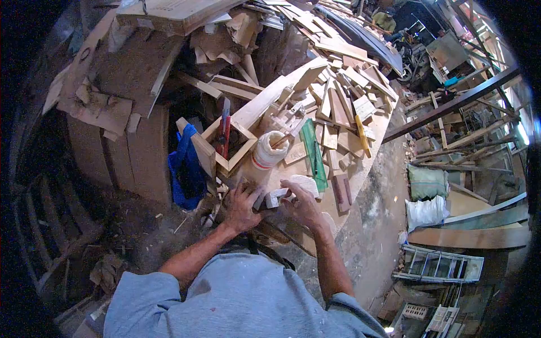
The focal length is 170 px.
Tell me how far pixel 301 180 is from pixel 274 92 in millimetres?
286

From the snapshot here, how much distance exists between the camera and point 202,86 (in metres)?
0.657

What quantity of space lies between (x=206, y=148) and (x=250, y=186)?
7.67 inches

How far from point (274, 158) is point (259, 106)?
0.563 ft

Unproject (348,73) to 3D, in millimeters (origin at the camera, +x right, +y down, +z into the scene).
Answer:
(908, -1245, 1723)

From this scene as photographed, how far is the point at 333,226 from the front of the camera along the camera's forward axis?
21.03 inches

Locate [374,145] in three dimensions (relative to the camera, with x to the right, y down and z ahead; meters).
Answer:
(0.463, -0.136, 0.698)

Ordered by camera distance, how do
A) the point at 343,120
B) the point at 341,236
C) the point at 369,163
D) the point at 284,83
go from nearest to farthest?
1. the point at 284,83
2. the point at 343,120
3. the point at 369,163
4. the point at 341,236

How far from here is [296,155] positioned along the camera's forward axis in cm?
56.2

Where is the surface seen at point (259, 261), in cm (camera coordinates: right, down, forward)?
(-3.7, 21.3, 38.6)

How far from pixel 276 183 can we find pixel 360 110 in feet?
1.662

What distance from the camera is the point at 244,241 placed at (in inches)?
17.99

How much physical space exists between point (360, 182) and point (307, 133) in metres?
0.288

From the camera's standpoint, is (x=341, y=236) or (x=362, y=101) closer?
(x=362, y=101)

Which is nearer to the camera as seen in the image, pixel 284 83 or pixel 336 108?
pixel 284 83

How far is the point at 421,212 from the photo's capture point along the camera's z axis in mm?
1712

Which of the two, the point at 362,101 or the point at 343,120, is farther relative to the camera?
the point at 362,101

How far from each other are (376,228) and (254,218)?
186.6 centimetres

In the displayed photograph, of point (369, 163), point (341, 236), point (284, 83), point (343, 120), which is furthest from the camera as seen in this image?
point (341, 236)

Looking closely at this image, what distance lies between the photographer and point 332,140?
59.7 centimetres

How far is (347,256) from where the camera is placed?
1.551 metres

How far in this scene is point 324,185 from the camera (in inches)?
22.04

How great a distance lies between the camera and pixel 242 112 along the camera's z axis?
0.460m
